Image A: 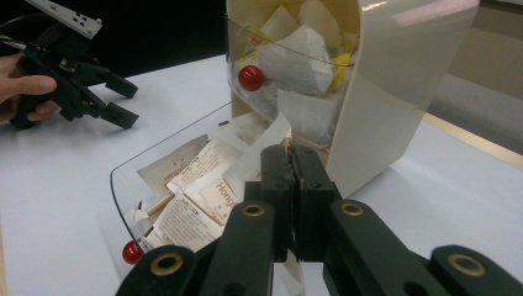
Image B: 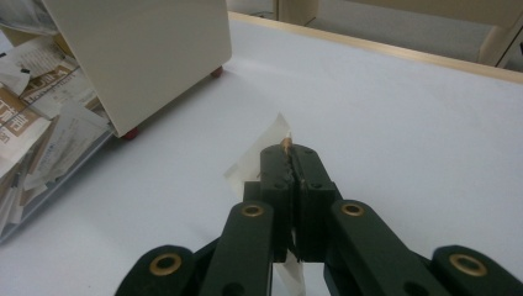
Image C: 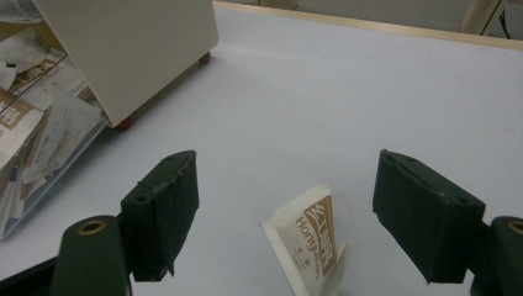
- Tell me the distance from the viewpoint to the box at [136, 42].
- 8.4 in
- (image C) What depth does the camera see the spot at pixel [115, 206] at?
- 7.5 in
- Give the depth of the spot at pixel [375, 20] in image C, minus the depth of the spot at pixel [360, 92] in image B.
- 57.4 in
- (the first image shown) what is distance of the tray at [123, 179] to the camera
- 8.7 in
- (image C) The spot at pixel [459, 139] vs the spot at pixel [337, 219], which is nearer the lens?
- The spot at pixel [337, 219]
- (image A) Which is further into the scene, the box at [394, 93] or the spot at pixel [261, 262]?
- The box at [394, 93]
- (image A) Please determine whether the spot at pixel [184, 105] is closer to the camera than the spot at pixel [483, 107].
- Yes
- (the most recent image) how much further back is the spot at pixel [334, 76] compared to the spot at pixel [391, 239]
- 4.6 in
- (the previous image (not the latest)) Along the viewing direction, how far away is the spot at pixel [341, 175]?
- 8.3 in
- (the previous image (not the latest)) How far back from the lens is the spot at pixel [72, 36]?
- 6.4 in
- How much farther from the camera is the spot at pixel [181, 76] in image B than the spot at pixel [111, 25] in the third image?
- 2.4 in
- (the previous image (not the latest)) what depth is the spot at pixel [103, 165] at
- 8.8 in
